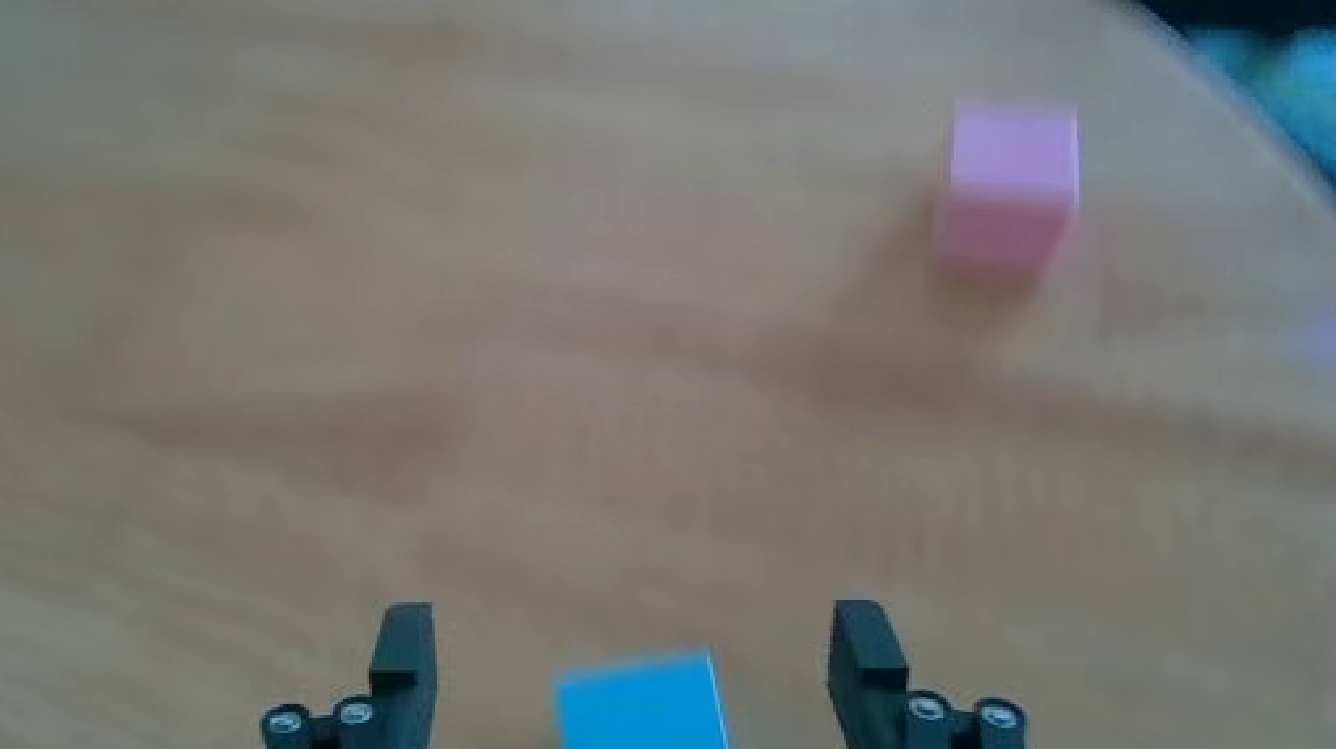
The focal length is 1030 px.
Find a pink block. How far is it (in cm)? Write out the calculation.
Pixel: (1007, 189)
Endpoints: (995, 284), (1025, 106)
Apparent size = sqrt((1025 - 995)^2 + (284 - 106)^2) = 181 px
True size: about 4.6 cm
Depth = focal length * true size / apparent size = 1030 * 4.6 / 181 = 26.2 cm
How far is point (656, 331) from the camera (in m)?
0.27
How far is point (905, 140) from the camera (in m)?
0.30
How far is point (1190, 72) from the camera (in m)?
0.31
